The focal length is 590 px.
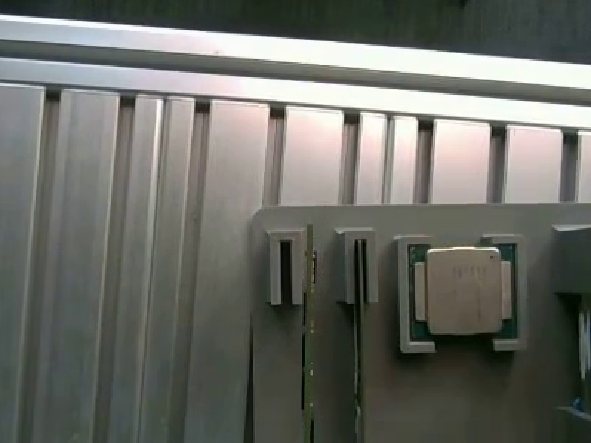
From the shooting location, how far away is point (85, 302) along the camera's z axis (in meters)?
0.300

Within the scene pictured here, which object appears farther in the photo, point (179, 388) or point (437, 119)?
point (437, 119)

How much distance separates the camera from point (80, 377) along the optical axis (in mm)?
296

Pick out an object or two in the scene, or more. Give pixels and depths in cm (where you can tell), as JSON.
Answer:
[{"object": "ram", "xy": [310, 375]}, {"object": "ribbed metal table", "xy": [24, 313], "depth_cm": 29.7}, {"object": "square processor", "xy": [461, 291], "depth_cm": 28.8}, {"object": "grey holder", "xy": [455, 418], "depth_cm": 29.6}]

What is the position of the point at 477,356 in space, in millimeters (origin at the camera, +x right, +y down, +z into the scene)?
(94, 70, 300)

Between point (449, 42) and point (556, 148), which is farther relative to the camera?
point (449, 42)

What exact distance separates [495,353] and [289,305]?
0.109 meters

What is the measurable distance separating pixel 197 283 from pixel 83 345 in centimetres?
6.8

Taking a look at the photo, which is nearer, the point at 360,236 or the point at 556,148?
the point at 360,236

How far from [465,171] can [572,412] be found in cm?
13.5

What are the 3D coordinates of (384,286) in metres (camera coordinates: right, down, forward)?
(0.045, 0.033, 0.298)

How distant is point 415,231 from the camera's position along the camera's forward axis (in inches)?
11.95

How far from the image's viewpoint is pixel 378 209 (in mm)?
305

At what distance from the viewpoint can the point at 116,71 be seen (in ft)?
1.020

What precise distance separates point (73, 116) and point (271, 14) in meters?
0.973

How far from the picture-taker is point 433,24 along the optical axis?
1227mm

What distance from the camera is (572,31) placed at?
1241 millimetres

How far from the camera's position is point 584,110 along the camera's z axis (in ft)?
1.062
